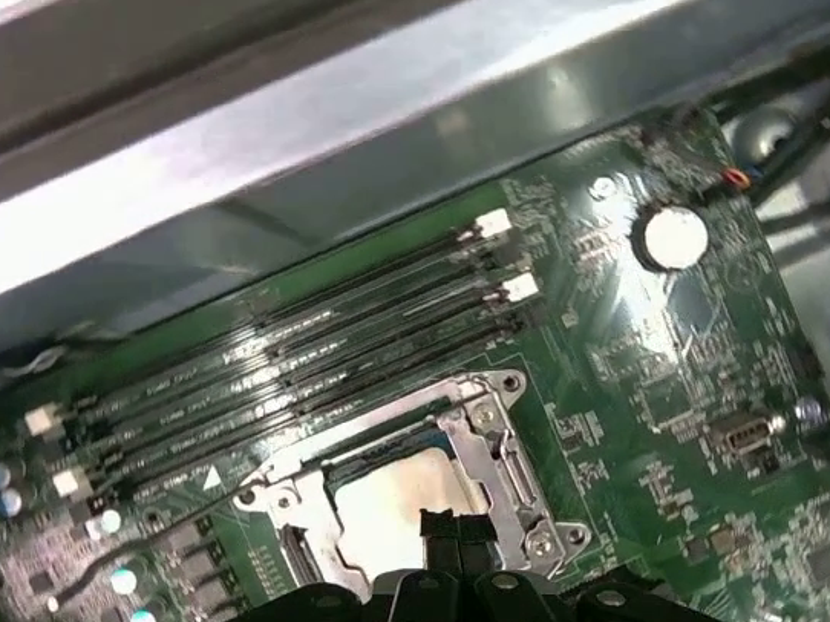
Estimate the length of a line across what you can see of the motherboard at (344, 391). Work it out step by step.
Physical span ≈ 27.5 cm
Opposite edges: (4, 392), (824, 391)
Apparent span = √((824 − 4)² + (392 − 391)²) = 820 px
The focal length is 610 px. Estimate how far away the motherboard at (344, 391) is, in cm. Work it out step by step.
Depth = focal length × physical span / apparent span = 610 × 27.5 / 820 = 20.5 cm
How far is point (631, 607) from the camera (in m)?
0.104
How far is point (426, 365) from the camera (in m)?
0.200
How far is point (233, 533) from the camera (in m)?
0.202
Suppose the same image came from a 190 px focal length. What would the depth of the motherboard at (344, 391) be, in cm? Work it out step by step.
Depth = focal length × physical span / apparent span = 190 × 27.5 / 820 = 6.4 cm
